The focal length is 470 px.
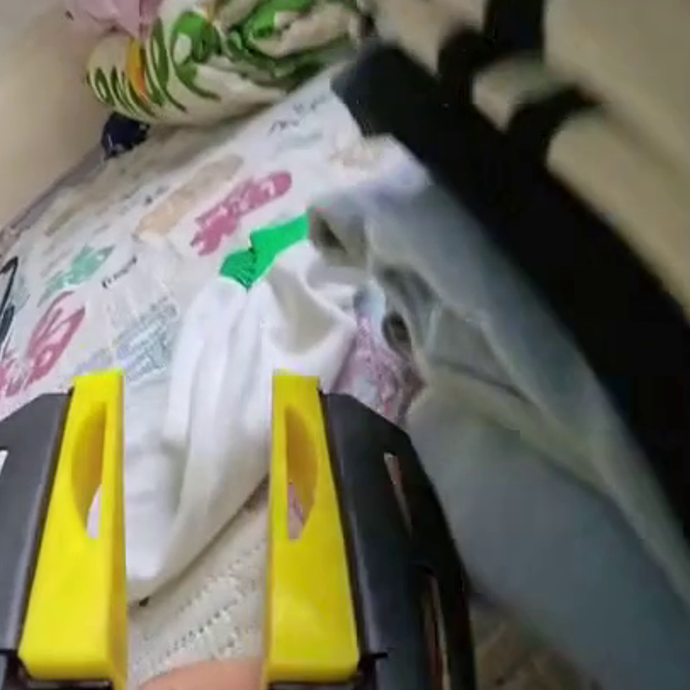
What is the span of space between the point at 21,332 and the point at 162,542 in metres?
0.580

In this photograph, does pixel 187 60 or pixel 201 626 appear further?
pixel 187 60

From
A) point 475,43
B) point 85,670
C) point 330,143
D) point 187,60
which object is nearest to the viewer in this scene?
point 85,670

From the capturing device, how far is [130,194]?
0.894 meters

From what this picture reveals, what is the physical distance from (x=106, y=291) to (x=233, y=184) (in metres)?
0.209

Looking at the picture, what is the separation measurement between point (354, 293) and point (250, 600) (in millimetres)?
162

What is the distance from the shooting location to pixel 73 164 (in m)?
1.619

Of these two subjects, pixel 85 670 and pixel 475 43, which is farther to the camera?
pixel 475 43

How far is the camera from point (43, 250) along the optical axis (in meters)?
0.994

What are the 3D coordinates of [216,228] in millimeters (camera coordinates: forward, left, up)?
(490, 132, 126)

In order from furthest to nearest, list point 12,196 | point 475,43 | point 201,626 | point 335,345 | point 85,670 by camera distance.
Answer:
1. point 12,196
2. point 335,345
3. point 201,626
4. point 475,43
5. point 85,670

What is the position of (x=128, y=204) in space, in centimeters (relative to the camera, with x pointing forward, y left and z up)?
(82.4, 39.7, 27.7)

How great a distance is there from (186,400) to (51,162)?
1879mm

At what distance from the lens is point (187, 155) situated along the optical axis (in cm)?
86.0

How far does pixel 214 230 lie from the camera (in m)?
0.493

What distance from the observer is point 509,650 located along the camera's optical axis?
0.131 metres

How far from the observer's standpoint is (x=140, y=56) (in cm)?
86.1

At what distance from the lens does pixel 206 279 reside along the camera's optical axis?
41.2cm

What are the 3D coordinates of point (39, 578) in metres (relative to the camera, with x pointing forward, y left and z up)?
(0.055, 0.044, -0.035)

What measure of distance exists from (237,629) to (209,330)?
15.2 centimetres

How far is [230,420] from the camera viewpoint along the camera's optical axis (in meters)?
0.211

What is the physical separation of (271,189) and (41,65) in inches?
67.56

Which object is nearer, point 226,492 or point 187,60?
point 226,492
